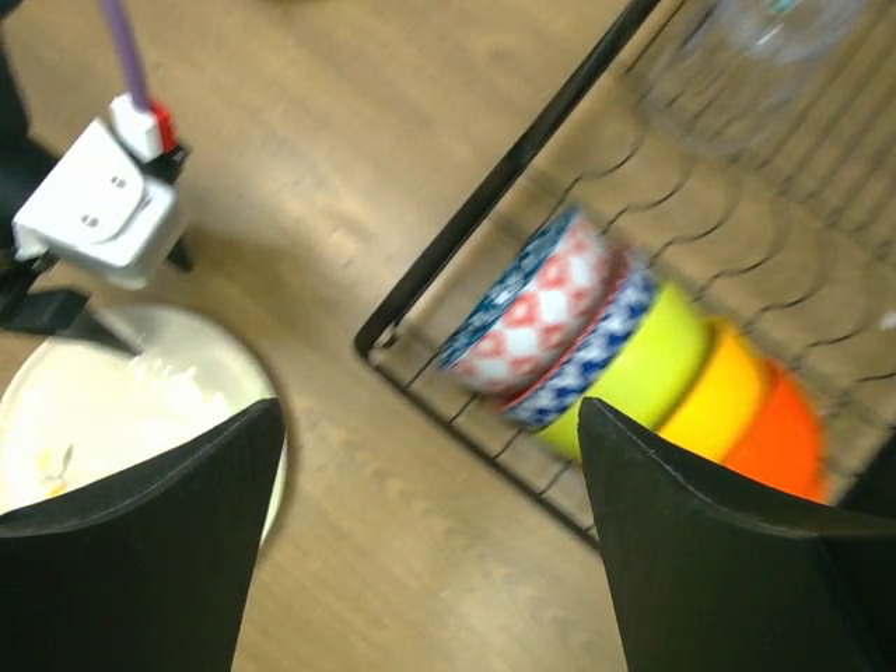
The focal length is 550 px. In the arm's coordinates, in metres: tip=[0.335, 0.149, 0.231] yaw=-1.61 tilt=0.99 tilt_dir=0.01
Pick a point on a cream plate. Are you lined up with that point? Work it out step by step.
Cream plate: pixel (88, 412)
Where the gripper would land if lowered vertically: (469, 405)
Error right in the picture ~ -0.261 m
Error up in the picture ~ -0.003 m
Picture right, in the arm's axes = (cos(yaw), sin(yaw)) = (cos(-1.61), sin(-1.61)) = (-0.039, -0.999)
Picture up, in the arm's axes = (-sin(yaw), cos(yaw)) = (0.999, -0.039)
Move = error right * picture right + error up * picture up = -0.261 * (-0.039, -0.999) + (-0.003) * (0.999, -0.039) = (0.007, 0.261) m
Target = tip + move = (0.335, 0.149) + (0.007, 0.261) = (0.342, 0.410) m
Length of the move = sqrt(0.007**2 + 0.261**2) = 0.261 m
Lined up (within 0.02 m)? 0.261 >= 0.02, so no
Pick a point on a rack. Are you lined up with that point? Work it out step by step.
Rack: pixel (776, 231)
Where the gripper would land if lowered vertically: (469, 405)
Error right in the picture ~ 0.197 m
Error up in the picture ~ 0.107 m
Picture right, in the arm's axes = (cos(yaw), sin(yaw)) = (cos(-1.61), sin(-1.61)) = (-0.039, -0.999)
Picture up, in the arm's axes = (-sin(yaw), cos(yaw)) = (0.999, -0.039)
Move = error right * picture right + error up * picture up = 0.197 * (-0.039, -0.999) + 0.107 * (0.999, -0.039) = (0.099, -0.201) m
Target = tip + move = (0.335, 0.149) + (0.099, -0.201) = (0.434, -0.052) m
Length of the move = sqrt(0.099**2 + (-0.201)**2) = 0.224 m
Lined up (within 0.02 m)? 0.224 >= 0.02, so no
